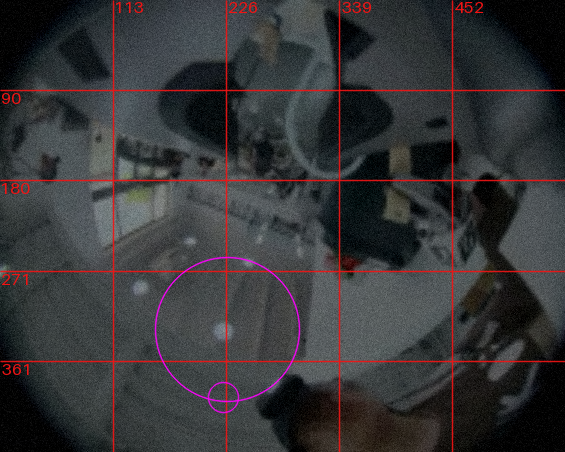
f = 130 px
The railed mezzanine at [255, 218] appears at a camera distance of 21.4 ft.
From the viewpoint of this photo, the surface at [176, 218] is 19.3 ft away.
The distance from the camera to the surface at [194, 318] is 12.1 ft.
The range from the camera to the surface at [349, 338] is 4.9 ft.
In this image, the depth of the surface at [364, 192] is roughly 1.3 ft.
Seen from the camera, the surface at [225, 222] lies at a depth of 21.6 ft.
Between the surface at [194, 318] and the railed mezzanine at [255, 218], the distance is 16.3 ft.
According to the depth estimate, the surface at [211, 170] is 21.5 ft from the camera.
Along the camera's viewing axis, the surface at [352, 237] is 1.5 ft out.
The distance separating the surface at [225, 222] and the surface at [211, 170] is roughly 10.1 ft.
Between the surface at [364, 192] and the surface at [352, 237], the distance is 0.5 ft.
